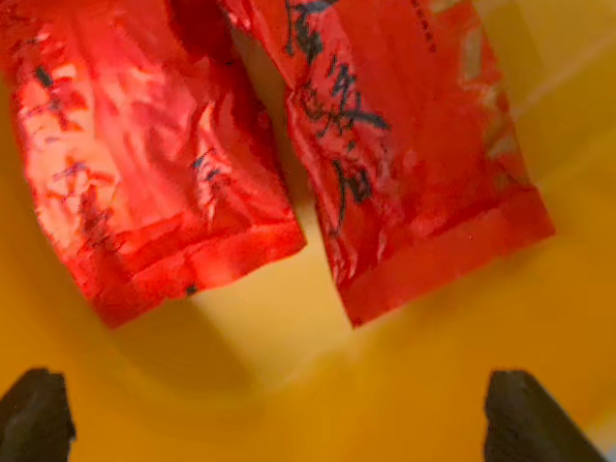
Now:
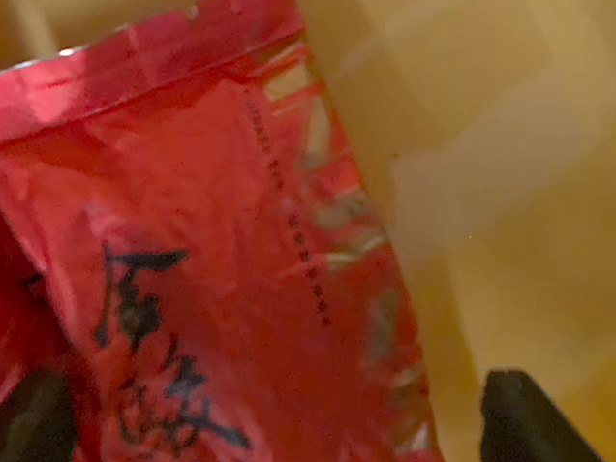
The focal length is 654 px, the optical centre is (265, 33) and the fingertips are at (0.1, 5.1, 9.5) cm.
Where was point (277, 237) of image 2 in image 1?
out of view
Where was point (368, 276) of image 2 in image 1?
[458, 18]
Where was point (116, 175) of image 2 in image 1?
out of view
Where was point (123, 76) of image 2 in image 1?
out of view
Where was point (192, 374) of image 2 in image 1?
[347, 76]
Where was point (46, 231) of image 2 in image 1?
out of view
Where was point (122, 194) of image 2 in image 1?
out of view
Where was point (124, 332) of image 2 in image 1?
[302, 51]
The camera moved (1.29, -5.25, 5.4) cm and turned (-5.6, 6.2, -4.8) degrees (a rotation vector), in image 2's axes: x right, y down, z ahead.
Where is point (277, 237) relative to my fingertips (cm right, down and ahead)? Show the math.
Match in image 1: out of view, so can't triangulate
Estimated depth ~ 10.2 cm
Right of the camera ~ 0.2 cm
Down from the camera ~ 3.0 cm
Offset = (right, down, depth) - fingertips = (0.2, 3.0, 10.2) - (0.1, 5.1, 9.5) = (0.1, -2.1, 0.7) cm
Would the fingertips close on that exact spot? no
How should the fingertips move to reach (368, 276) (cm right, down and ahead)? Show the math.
Match in image 1: (458, 18)
Lens distortion: small
Corrected for the turn = (458, 18) rotated by (5.6, -6.2, 4.8) degrees = (387, -32)
Parallax in y = -32 - 276 = -308 px
Pixels from centre = -32 - 33 = -65 px
Depth = (focal length * move down - pixels from centre * move ahead) / parallax = (654 * (-5.25) - (-65) * 5.4) / (-308) = (-3433.5 - (-351)) / (-308) = -3082.5 / (-308) = 10.0 cm
Right of the camera ~ 1.6 cm
Down from the camera ~ 3.5 cm
Offset = (right, down, depth) - fingertips = (1.6, 3.5, 10.0) - (0.1, 5.1, 9.5) = (1.5, -1.6, 0.5) cm
Would the fingertips close on that exact spot? maybe
